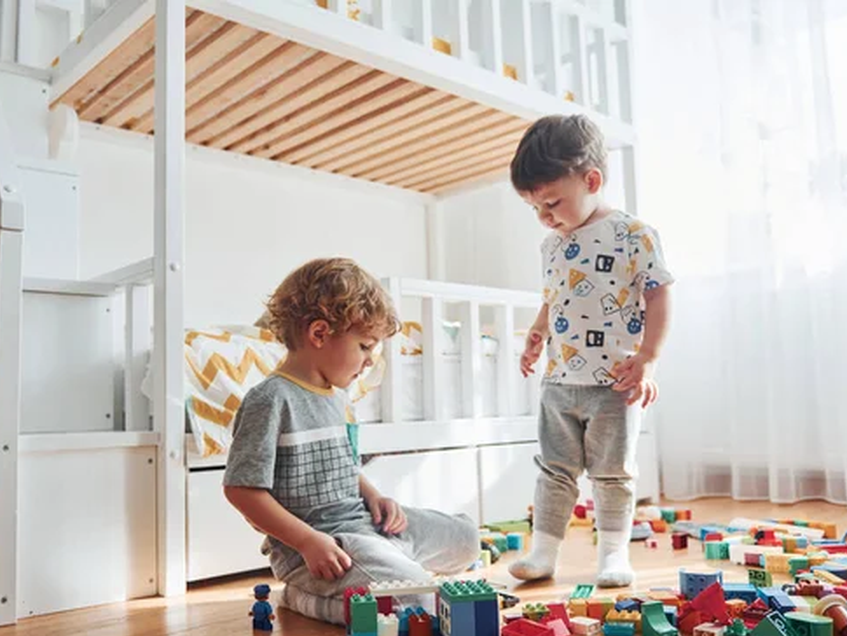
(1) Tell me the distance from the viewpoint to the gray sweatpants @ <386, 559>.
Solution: 1.61 m
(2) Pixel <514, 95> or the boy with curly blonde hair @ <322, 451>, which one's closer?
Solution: the boy with curly blonde hair @ <322, 451>
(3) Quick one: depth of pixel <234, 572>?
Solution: 1.98 m
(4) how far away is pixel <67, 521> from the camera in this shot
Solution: 1.78 m
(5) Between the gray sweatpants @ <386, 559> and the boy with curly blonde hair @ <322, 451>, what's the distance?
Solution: 0.21 m
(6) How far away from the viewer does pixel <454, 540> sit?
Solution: 1.84 m
